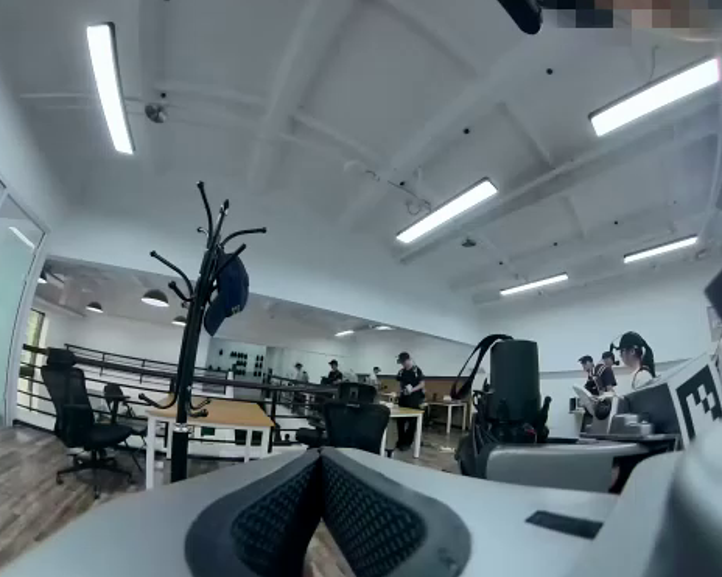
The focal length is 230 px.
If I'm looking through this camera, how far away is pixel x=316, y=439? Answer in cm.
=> 217.8 centimetres.
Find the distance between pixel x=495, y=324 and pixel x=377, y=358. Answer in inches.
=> 117.5 inches.
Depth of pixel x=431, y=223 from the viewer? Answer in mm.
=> 2546 millimetres.
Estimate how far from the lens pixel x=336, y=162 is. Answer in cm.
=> 284.2 centimetres.
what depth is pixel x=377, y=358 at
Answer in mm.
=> 5018 millimetres.
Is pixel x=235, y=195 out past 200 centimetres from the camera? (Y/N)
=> Y.
